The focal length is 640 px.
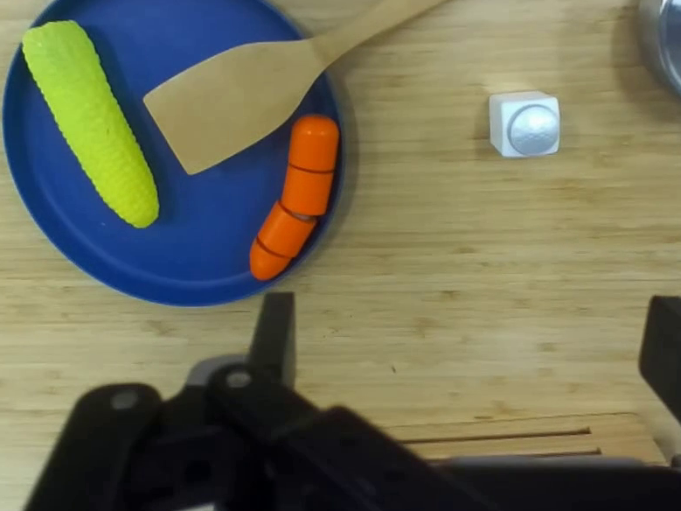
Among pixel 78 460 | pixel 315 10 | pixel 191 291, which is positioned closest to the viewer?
pixel 78 460

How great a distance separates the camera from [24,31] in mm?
449

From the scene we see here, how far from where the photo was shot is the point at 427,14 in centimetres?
42.9

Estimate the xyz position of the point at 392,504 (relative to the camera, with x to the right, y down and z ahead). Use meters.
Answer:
(0.006, 0.031, 0.080)

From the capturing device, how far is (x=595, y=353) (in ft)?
1.719

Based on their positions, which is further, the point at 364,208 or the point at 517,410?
the point at 517,410

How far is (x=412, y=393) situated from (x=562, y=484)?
18.34 inches

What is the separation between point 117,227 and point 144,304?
69mm

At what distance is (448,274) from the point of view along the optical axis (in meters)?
0.505

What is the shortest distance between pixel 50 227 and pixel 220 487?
430mm

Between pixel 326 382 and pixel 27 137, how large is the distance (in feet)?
0.990

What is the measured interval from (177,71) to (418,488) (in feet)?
1.381

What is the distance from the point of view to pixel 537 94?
1.306 ft

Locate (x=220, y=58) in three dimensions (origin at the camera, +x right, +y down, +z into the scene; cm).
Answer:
(-7.7, -12.8, 41.4)

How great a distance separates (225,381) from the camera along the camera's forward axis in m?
0.114

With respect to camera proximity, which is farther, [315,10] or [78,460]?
[315,10]

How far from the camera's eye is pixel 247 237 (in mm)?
498

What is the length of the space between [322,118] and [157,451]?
0.353 meters

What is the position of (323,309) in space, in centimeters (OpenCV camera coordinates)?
(-1.3, 4.4, 52.3)

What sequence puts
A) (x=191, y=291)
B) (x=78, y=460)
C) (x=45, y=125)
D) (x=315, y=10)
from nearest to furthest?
(x=78, y=460) → (x=315, y=10) → (x=45, y=125) → (x=191, y=291)

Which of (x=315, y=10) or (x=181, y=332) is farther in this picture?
(x=181, y=332)

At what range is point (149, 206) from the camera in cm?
46.5

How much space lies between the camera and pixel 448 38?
0.435 metres
